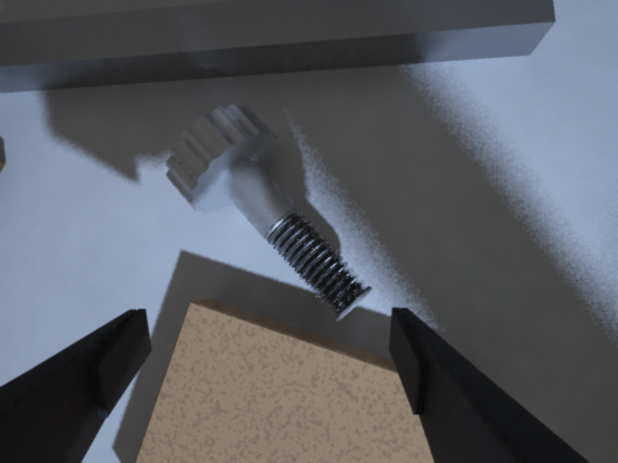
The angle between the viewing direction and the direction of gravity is 11 deg.
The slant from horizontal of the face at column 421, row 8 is 0 deg.
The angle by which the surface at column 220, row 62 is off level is 90 deg.
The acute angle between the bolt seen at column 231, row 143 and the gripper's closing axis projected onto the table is 48 deg.
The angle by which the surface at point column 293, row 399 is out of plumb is 90 deg.
